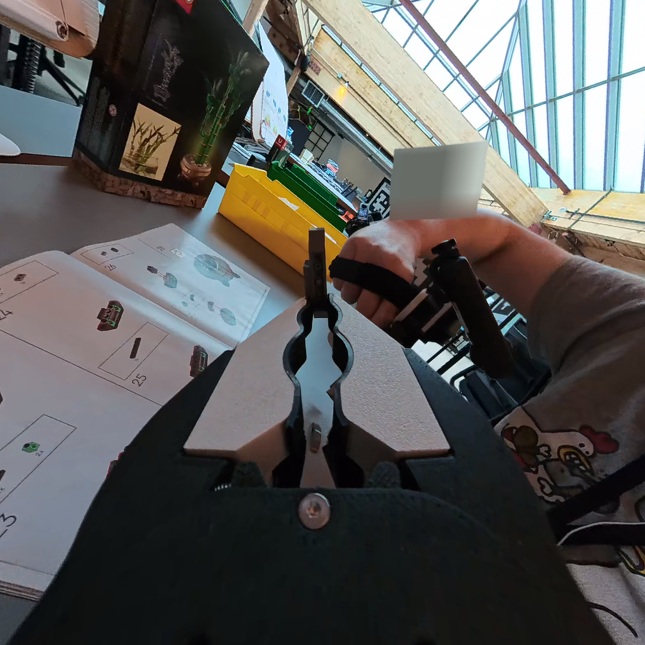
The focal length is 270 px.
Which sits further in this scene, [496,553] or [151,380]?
[151,380]

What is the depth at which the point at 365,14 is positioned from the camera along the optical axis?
4.68 metres

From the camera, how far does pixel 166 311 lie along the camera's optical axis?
264 millimetres

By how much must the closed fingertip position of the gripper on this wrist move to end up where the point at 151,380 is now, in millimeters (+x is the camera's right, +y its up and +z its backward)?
(-129, -58, -52)

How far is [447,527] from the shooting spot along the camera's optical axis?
48mm

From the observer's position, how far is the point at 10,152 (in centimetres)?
29.7

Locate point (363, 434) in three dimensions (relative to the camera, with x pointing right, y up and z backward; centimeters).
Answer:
(1.0, -2.8, -6.8)

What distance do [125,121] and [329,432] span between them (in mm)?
433

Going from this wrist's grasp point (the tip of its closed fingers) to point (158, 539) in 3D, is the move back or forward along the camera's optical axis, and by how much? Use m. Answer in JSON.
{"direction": "back", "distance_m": 0.106}

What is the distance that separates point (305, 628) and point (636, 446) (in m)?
0.41

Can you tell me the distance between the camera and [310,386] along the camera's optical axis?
1.085 ft

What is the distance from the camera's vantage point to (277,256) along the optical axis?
1.960ft

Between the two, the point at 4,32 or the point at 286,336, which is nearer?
the point at 286,336

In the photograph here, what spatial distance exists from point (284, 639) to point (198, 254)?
419 millimetres

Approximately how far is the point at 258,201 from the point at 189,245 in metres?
0.21

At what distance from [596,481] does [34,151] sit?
2.431ft

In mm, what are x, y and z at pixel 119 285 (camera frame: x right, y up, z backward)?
(-186, 34, -247)

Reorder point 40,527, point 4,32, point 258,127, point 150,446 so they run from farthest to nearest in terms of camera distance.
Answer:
point 4,32 → point 258,127 → point 40,527 → point 150,446

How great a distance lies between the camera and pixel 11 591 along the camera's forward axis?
10.9 cm

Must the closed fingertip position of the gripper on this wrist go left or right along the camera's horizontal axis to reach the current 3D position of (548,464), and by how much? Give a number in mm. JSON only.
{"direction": "right", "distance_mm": 265}

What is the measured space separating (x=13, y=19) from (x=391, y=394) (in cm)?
41.6

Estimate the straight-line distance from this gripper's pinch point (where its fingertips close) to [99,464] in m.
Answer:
0.16

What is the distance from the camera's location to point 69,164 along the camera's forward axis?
0.36m

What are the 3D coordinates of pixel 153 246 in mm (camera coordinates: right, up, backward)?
(-212, 96, -340)

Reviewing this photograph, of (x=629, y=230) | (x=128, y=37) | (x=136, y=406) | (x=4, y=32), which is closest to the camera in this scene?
(x=136, y=406)

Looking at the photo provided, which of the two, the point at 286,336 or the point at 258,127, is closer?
the point at 286,336

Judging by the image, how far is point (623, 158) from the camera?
4891mm
